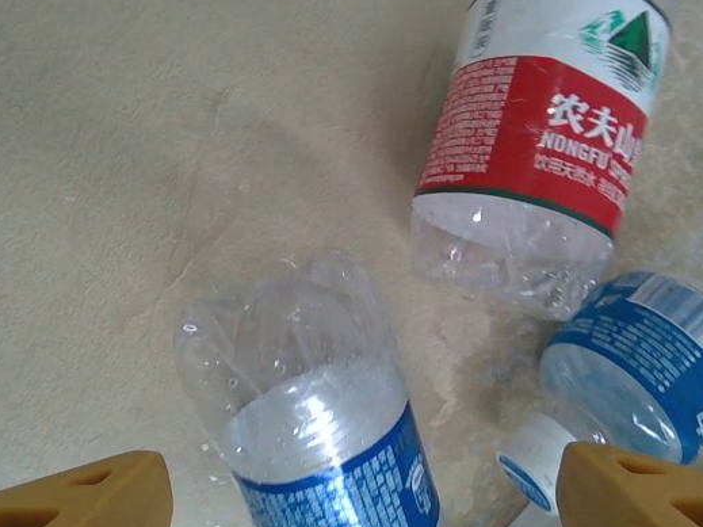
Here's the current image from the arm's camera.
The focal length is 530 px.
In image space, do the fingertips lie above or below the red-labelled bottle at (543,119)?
Below
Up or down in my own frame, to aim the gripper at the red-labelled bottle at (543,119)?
Up
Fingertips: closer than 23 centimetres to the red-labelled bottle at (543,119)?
Yes
